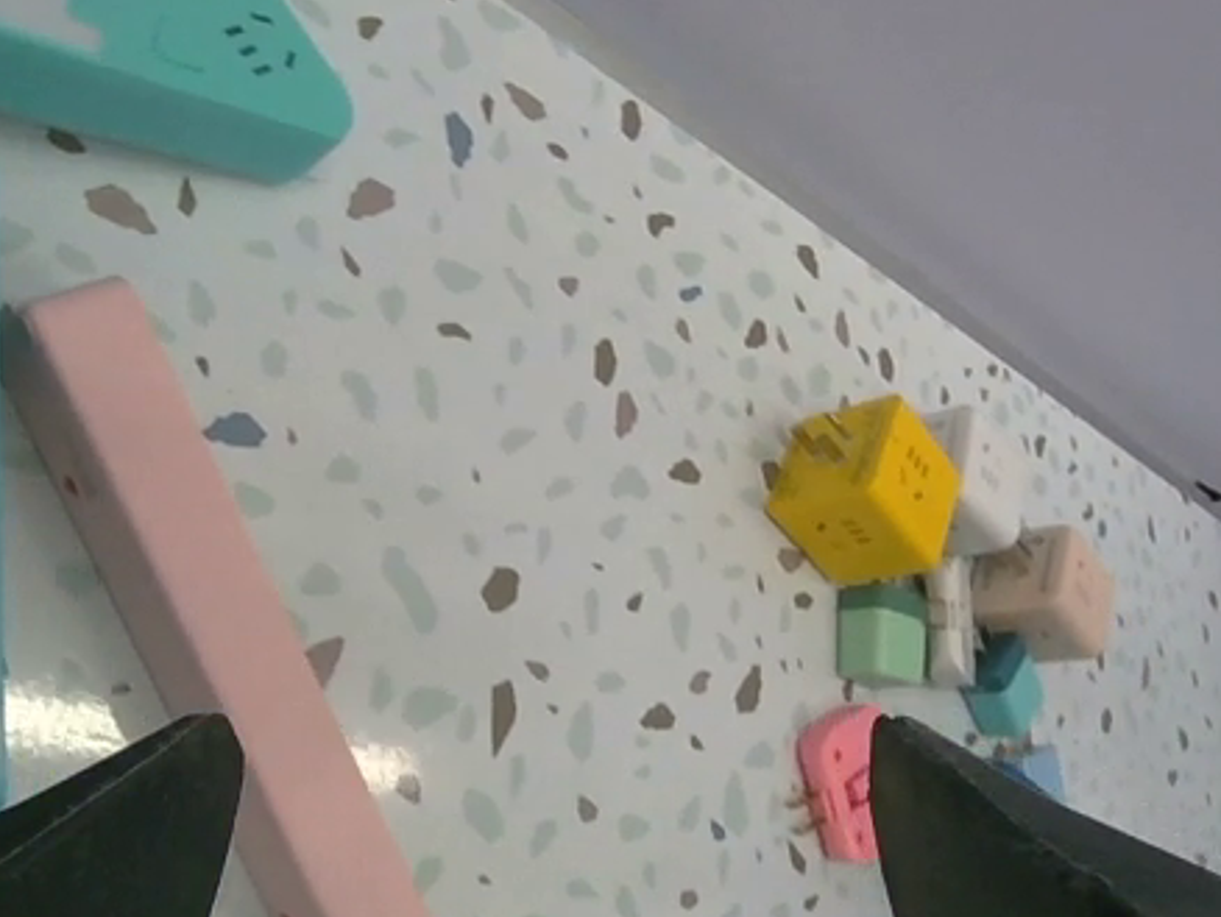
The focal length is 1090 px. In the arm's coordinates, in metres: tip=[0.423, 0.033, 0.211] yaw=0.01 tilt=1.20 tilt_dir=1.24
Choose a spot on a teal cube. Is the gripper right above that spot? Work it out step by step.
Teal cube: pixel (879, 614)
Where the gripper would land: (95, 773)
Gap right in the picture ~ 0.338 m
Gap up in the picture ~ 0.082 m
Picture right, in the arm's axes = (cos(yaw), sin(yaw)) = (cos(0.01), sin(0.01)) = (1.000, 0.010)
Picture up, in the arm's axes = (-sin(yaw), cos(yaw)) = (-0.010, 1.000)
Move = gap right * picture right + gap up * picture up = 0.338 * (1.000, 0.010) + 0.082 * (-0.010, 1.000) = (0.337, 0.085) m
New position = tip + move = (0.423, 0.033) + (0.337, 0.085) = (0.760, 0.118) m
Distance to move = sqrt(0.337**2 + 0.085**2) = 0.348 m
Lined up (within 0.02 m)? 0.348 >= 0.02, so no
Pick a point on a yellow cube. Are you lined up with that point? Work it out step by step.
Yellow cube: pixel (865, 489)
Where the gripper would land: (95, 773)
Gap right in the picture ~ 0.284 m
Gap up in the picture ~ 0.125 m
Picture right, in the arm's axes = (cos(yaw), sin(yaw)) = (cos(0.01), sin(0.01)) = (1.000, 0.010)
Picture up, in the arm's axes = (-sin(yaw), cos(yaw)) = (-0.010, 1.000)
Move = gap right * picture right + gap up * picture up = 0.284 * (1.000, 0.010) + 0.125 * (-0.010, 1.000) = (0.283, 0.128) m
New position = tip + move = (0.423, 0.033) + (0.283, 0.128) = (0.706, 0.161) m
Distance to move = sqrt(0.283**2 + 0.128**2) = 0.311 m
Lined up (within 0.02 m)? 0.311 >= 0.02, so no
